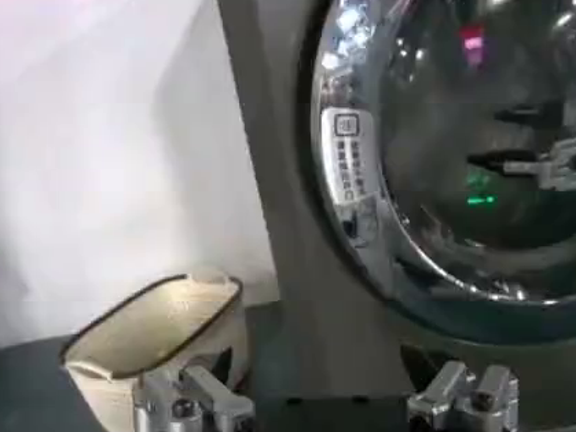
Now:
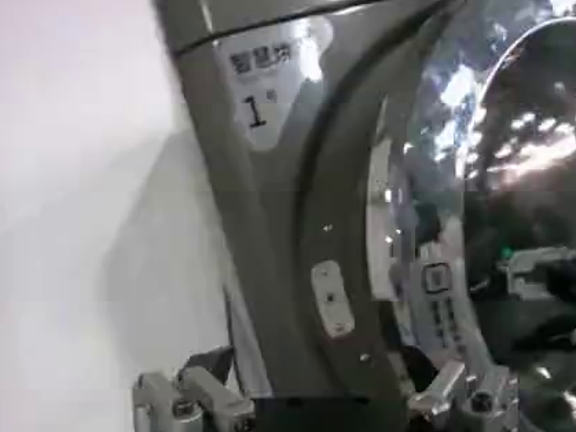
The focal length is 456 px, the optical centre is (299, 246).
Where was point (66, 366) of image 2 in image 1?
[124, 175]
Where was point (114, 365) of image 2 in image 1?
[165, 181]
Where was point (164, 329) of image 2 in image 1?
[211, 156]
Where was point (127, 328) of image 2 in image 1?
[177, 149]
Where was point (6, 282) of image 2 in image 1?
[70, 89]
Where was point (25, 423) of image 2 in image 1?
[91, 217]
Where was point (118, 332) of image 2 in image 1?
[169, 152]
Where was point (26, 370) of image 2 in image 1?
[90, 173]
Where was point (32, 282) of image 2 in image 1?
[93, 93]
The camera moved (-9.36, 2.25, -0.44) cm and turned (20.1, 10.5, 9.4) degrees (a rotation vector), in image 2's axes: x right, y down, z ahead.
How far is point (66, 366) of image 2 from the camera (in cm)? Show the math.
Same point in image 1: (124, 175)
Lens distortion: small
Corrected for the turn = (124, 175) rotated by (-20.1, -10.5, -9.4) degrees = (18, 378)
Disparity in x = 18 - 66 = -48 px
Pixels from centre = 18 - 299 = -281 px
Depth = (focal length * move right - pixels from centre * move ahead) / disparity = (456 * (-9.36) - (-281) * (-0.44)) / (-48) = (-4268.16 - 123.64) / (-48) = -4391.8 / (-48) = 91.5 cm
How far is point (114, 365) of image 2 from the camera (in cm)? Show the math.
Same point in image 1: (165, 181)
Lens distortion: small
Corrected for the turn = (165, 181) rotated by (-20.1, -10.5, -9.4) degrees = (67, 377)
Disparity in x = 67 - 114 = -47 px
Pixels from centre = 67 - 299 = -232 px
Depth = (focal length * move right - pixels from centre * move ahead) / disparity = (456 * (-9.36) - (-232) * (-0.44)) / (-47) = (-4268.16 - 102.08) / (-47) = -4370.24 / (-47) = 93.0 cm
